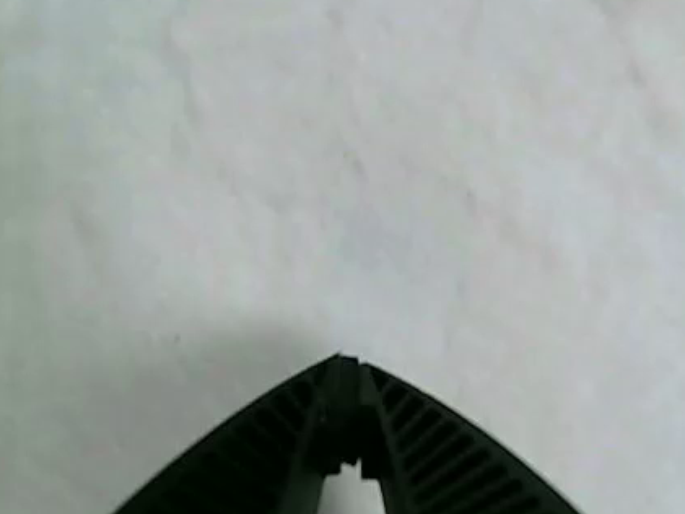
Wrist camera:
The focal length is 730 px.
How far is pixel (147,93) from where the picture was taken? About 15.9 cm.
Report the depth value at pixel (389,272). The depth is 14.4 cm.
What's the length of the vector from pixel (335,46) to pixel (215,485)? Approximately 9.3 cm.
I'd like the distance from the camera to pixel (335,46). Looks like 15.3 cm.
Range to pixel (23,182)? About 16.1 cm from the camera.
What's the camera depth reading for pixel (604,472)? About 13.1 cm.
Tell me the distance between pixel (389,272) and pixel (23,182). Somewhere around 8.0 cm.
